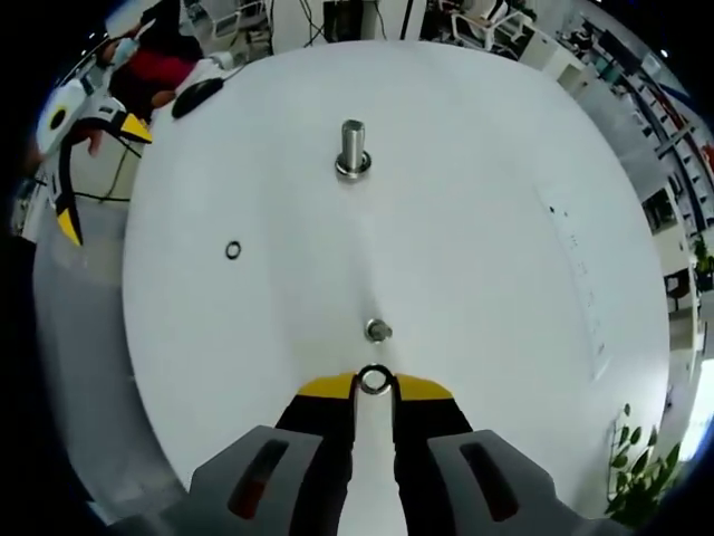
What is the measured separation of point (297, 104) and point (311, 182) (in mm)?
148

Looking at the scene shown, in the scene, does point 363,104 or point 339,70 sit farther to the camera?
point 339,70

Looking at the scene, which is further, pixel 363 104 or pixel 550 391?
pixel 363 104

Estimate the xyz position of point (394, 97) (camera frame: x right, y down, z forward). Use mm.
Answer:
(41, -251, 270)

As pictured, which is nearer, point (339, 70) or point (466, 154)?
point (466, 154)

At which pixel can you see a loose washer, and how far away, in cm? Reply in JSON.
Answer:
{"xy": [234, 248], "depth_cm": 20.7}

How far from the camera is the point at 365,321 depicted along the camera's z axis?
19.9 centimetres

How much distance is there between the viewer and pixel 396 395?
0.089m

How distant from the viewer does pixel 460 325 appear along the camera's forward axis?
0.203 meters

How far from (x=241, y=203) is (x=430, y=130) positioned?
0.244 metres

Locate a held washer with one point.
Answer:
(375,380)

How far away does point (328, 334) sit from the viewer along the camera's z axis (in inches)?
7.68

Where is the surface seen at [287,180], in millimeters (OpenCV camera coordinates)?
(-83, -98, 227)

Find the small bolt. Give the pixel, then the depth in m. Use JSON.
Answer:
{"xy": [379, 329], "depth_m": 0.194}

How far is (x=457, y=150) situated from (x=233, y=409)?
1.245ft

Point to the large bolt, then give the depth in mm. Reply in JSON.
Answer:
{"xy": [354, 149], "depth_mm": 187}

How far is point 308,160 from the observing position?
234 millimetres

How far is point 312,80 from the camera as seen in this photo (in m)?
0.273

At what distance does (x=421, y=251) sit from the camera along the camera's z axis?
0.217 metres

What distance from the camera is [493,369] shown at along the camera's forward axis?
195 mm

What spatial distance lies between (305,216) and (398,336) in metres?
0.141
